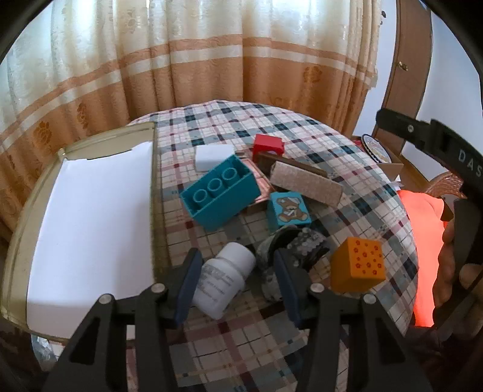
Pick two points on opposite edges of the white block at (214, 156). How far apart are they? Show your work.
Physical size ~ 4.8 cm
Endpoints: (194, 159), (232, 155)
Apparent size = sqrt((232 - 194)**2 + (159 - 155)**2) = 38 px
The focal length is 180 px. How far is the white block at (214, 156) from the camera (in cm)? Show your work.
Distance = focal length * physical size / apparent size = 180 * 4.8 / 38 = 22.7 cm
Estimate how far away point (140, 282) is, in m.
0.132
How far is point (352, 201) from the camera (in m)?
0.206
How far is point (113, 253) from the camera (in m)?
0.146
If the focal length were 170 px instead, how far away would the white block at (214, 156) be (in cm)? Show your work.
Distance = focal length * physical size / apparent size = 170 * 4.8 / 38 = 21.5 cm
